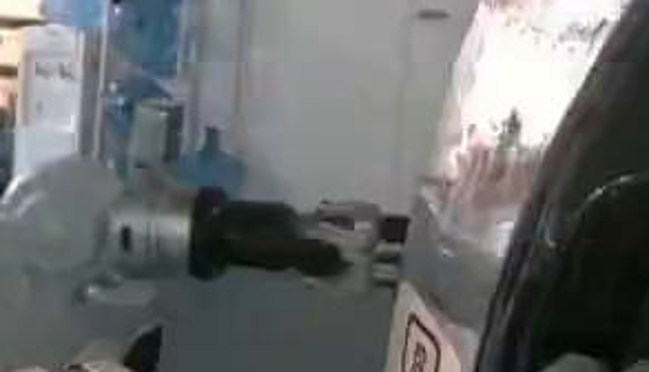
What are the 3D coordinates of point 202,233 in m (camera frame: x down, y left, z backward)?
(0.031, 0.081, -0.485)

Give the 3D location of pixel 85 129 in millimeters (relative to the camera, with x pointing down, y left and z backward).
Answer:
(-230, 976, -2938)

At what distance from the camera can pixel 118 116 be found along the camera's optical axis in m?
2.916

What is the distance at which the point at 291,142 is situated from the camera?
3157mm

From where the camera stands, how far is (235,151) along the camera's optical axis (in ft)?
10.424

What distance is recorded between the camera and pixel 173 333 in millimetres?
1964

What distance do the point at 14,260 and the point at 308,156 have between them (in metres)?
2.688

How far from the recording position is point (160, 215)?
482mm

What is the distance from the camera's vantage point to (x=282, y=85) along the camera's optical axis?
3.142 metres

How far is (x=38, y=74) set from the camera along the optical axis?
2917mm

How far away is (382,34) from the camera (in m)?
3.086

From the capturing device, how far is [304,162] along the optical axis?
315.9 cm

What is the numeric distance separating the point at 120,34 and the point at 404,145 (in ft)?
4.106

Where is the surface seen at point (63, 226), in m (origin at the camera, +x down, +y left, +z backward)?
(0.027, 0.173, -0.476)
